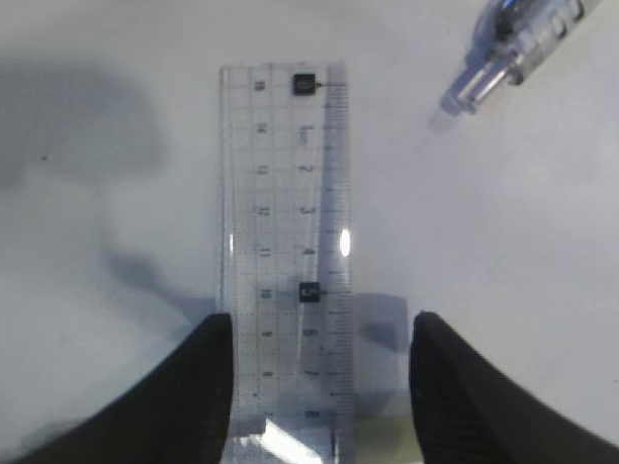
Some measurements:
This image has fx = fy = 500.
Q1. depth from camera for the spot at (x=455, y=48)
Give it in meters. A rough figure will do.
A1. Seen from the camera, the spot at (x=455, y=48) lies at a depth of 0.12 m.

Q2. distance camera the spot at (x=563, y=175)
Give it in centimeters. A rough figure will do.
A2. The spot at (x=563, y=175) lies at roughly 12 cm from the camera.

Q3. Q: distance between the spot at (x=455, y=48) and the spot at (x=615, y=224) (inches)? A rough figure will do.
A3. The distance of the spot at (x=455, y=48) from the spot at (x=615, y=224) is about 2 in.

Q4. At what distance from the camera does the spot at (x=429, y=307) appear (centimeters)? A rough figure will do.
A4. Along the camera's viewing axis, the spot at (x=429, y=307) is 13 cm out.

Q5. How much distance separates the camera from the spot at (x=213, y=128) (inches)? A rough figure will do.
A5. Along the camera's viewing axis, the spot at (x=213, y=128) is 5 in out.

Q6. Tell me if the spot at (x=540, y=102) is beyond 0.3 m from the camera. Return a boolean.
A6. false

